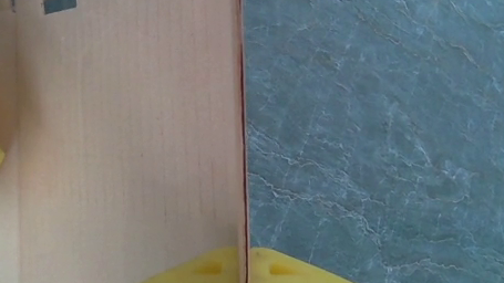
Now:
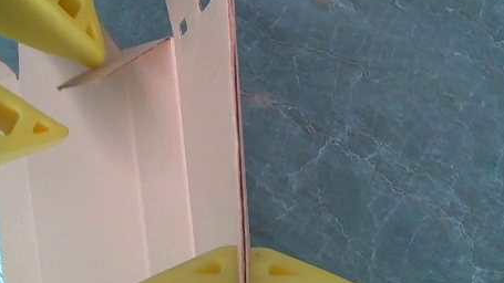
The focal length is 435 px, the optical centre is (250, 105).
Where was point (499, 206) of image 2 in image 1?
[398, 183]
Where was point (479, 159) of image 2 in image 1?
[368, 129]
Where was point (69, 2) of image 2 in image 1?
moved
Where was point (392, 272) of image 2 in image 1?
out of view
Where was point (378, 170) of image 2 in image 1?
[252, 171]
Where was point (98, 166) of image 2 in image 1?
out of view
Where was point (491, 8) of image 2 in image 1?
out of view
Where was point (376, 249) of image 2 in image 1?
out of view
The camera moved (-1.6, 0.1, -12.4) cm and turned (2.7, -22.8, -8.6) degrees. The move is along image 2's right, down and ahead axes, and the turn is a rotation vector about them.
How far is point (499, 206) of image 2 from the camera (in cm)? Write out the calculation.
In image 1: (398, 183)
Lens distortion: small
Corrected for the turn = (398, 183) rotated by (-2.7, 22.8, 8.6) degrees = (618, 270)
Parallax in x = 618 - 499 = 119 px
Pixels from centre = 618 - 250 = 368 px
Depth = (focal length × move right - pixels from centre × move ahead) / parallax = (435 × (-1.6) - 368 × (-12.4)) / 119 = (-696 - (-4563.2)) / 119 = 3867.2 / 119 = 32.5 cm
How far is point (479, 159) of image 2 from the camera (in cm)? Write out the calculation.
In image 1: (368, 129)
Lens distortion: small
Corrected for the turn = (368, 129) rotated by (-2.7, 22.8, 8.6) degrees = (582, 194)
Parallax in x = 582 - 479 = 103 px
Pixels from centre = 582 - 250 = 332 px
Depth = (focal length × move right - pixels from centre × move ahead) / parallax = (435 × (-1.6) - 332 × (-12.4)) / 103 = (-696 - (-4116.8)) / 103 = 3420.8 / 103 = 33.2 cm
